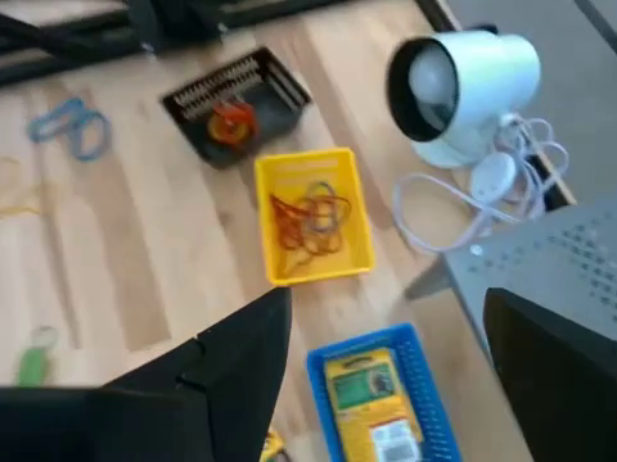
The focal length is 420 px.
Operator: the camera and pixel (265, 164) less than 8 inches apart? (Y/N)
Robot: N
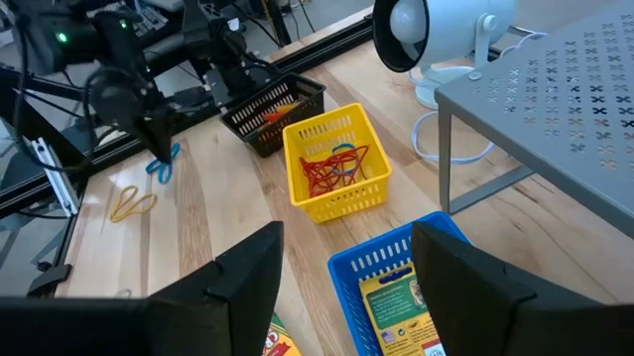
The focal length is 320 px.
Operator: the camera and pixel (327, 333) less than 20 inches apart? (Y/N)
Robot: Y
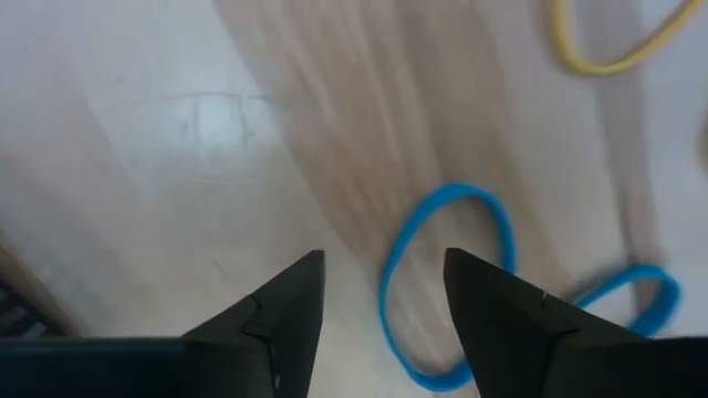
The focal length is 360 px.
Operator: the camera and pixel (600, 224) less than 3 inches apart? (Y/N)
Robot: N
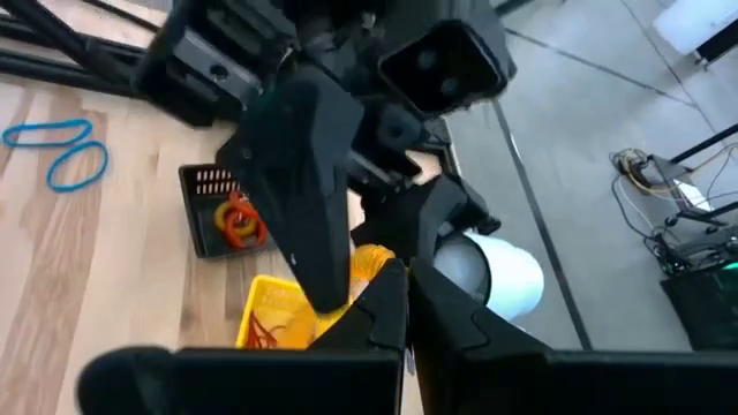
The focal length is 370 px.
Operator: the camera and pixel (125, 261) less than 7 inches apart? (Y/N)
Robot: N
